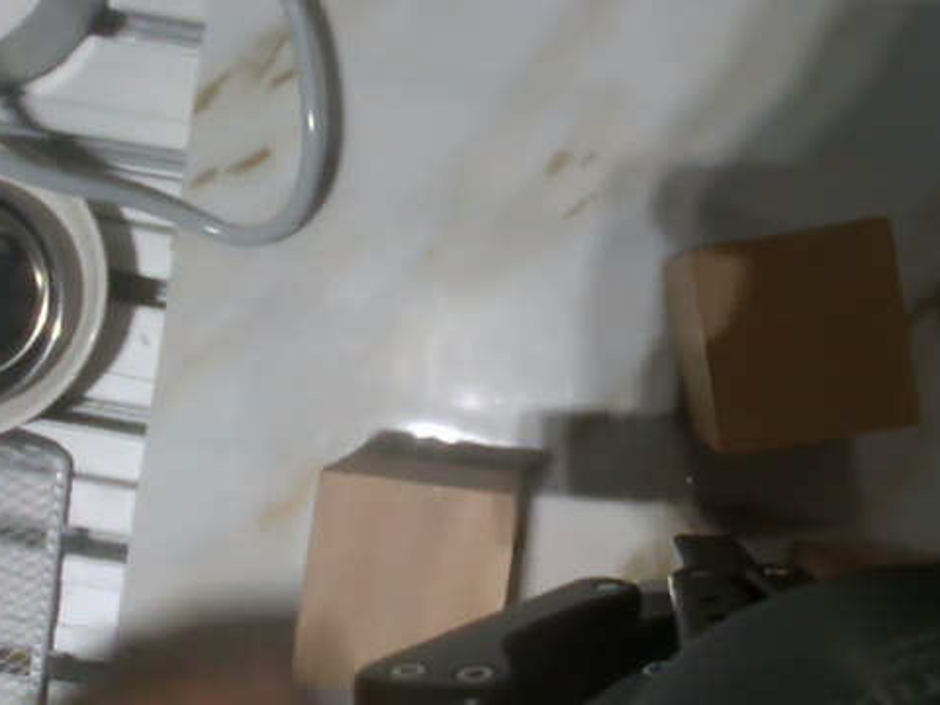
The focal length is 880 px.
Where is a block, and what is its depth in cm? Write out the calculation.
Pixel: (788, 316)
Edge pixels: (775, 237), (809, 442)
Span in the image = √((809 − 775)² + (442 − 237)²) = 208 px
Physical span ≈ 6.0 cm
Distance from the camera = focal length × physical span / span in the image = 880 × 6.0 / 208 = 25.4 cm
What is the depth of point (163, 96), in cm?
31.1
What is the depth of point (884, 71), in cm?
31.2
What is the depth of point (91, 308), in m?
0.296
